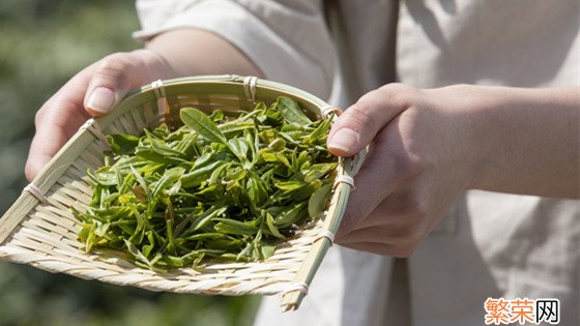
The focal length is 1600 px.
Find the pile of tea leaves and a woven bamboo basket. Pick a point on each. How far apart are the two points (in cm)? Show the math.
Pile of tea leaves: at (210, 186), depth ~ 101.4 cm
Woven bamboo basket: at (70, 189), depth ~ 105.6 cm
Difference in the image plane ~ 9.1 cm
Depth difference = 105.6 - 101.4 = 4.2 cm
Total distance = sqrt(difference in the image plane**2 + depth difference**2) = sqrt(9.1**2 + 4.2**2) = 10.0 cm
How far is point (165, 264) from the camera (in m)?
0.98
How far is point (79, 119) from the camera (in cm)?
110.9
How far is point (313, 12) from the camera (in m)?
1.17
